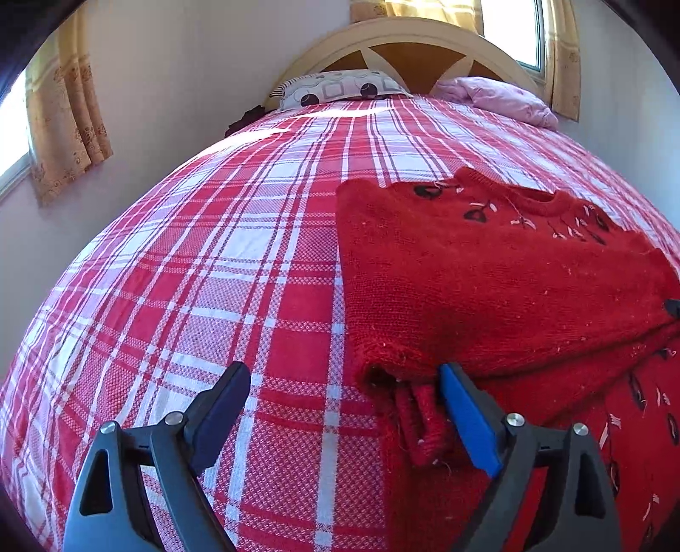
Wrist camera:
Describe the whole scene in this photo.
A bed with a red and white plaid cover fills most of the view, with two pillows and a curved wooden headboard at the far end. A folded red knitted garment lies at the near right, with two dark gripper fingers in front. Curtained windows let daylight into the pale-walled room.

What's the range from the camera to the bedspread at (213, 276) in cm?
18.7 cm

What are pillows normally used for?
They are used to support the head while sleeping or resting.

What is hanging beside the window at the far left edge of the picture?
It is a yellowish-beige curtain with a pattern near its lower part.

